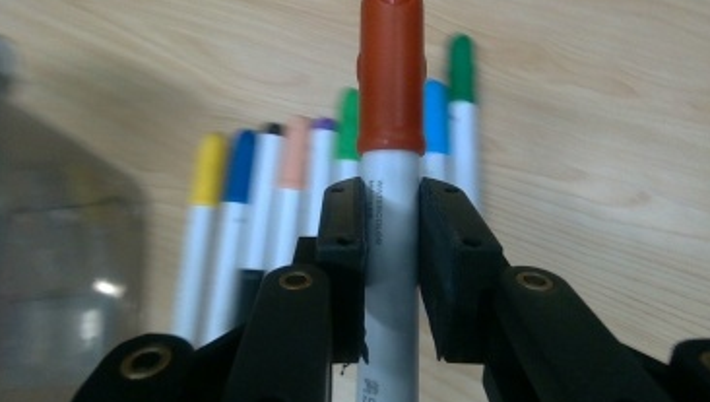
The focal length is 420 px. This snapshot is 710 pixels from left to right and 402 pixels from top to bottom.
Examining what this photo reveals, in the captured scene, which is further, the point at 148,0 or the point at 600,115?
the point at 148,0

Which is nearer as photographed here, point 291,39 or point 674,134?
point 674,134

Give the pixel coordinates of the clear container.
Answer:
(26, 255)

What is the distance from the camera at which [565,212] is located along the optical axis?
0.23 metres

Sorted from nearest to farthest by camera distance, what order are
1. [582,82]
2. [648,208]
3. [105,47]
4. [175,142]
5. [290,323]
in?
[290,323] < [648,208] < [582,82] < [175,142] < [105,47]

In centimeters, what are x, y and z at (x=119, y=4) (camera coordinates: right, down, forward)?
(-17.9, -14.9, 31.4)

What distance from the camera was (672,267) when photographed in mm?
218

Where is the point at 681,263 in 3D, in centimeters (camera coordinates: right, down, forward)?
(16.8, 3.2, 21.8)

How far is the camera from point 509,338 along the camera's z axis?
0.07 m

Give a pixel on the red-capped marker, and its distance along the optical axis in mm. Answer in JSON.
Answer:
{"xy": [390, 138], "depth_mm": 96}

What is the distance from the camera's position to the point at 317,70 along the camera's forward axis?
27.5 centimetres

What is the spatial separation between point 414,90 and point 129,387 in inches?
3.11

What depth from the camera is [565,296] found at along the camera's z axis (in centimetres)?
6.8

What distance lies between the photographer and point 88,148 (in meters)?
0.29

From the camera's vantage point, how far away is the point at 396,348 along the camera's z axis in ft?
0.30

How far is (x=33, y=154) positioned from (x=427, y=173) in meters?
0.27

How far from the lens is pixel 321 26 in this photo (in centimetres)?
28.3

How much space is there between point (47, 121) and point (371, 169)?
0.30m

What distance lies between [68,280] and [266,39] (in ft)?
0.66
